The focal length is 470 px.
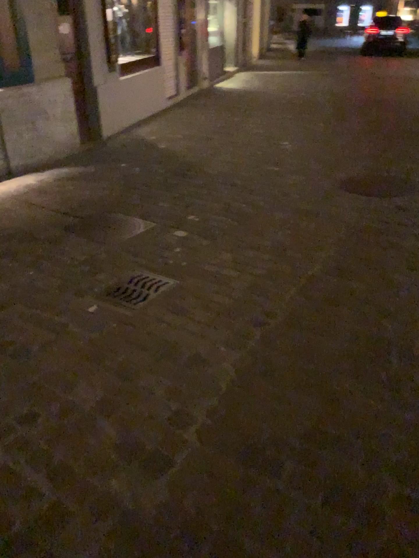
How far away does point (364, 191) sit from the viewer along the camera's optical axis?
13.7ft

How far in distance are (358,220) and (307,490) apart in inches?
98.8

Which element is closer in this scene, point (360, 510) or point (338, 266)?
point (360, 510)

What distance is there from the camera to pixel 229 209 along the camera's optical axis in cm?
385

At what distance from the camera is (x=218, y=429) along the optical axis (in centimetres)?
172

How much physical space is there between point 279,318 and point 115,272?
108 cm

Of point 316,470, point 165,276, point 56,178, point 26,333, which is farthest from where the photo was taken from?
point 56,178

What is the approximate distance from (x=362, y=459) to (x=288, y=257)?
1611 millimetres

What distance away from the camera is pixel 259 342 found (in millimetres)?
2199

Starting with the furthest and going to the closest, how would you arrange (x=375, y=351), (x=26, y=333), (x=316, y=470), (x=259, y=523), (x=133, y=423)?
(x=26, y=333) > (x=375, y=351) > (x=133, y=423) > (x=316, y=470) > (x=259, y=523)

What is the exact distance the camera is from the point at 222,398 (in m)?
1.86

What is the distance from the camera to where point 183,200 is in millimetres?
4031

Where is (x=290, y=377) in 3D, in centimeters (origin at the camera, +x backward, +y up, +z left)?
(-198, -44, -35)

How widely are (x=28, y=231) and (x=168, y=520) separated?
2.57 m

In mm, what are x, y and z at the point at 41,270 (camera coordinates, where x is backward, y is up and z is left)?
(-2883, 16, 1032)

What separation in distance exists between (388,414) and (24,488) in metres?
1.31

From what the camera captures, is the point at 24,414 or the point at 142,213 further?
the point at 142,213

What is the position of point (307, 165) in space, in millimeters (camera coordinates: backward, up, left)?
(-4996, 1149, -1060)

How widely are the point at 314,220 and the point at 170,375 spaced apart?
2.06 metres

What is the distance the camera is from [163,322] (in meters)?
2.37

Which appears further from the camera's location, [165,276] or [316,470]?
[165,276]

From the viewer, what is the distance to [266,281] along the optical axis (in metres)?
2.73

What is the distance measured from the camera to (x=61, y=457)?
1.60m
